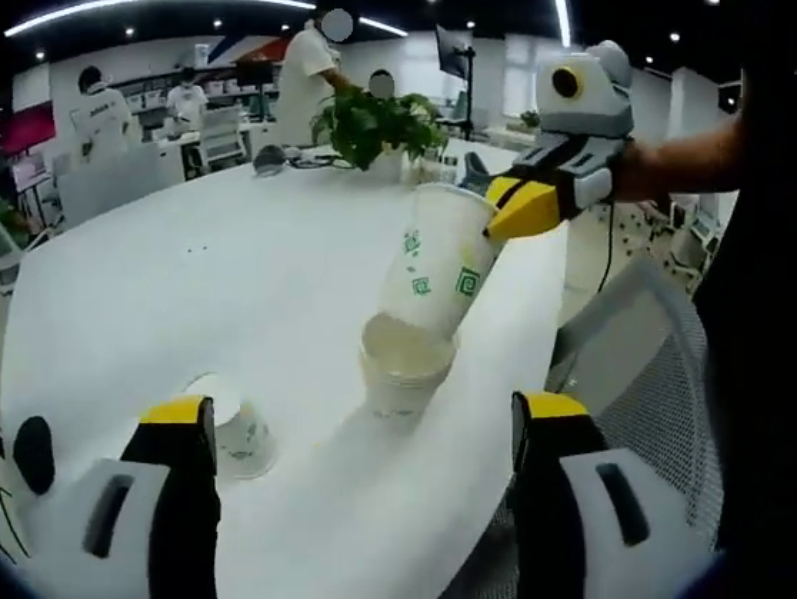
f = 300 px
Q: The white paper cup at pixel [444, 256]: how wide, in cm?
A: It's about 5.7cm across.
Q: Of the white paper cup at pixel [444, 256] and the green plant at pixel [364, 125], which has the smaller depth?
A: the white paper cup
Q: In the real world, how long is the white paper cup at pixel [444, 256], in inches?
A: I'd say 3.2in.
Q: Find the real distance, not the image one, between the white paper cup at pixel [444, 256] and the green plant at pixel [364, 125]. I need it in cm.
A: About 66.8cm.
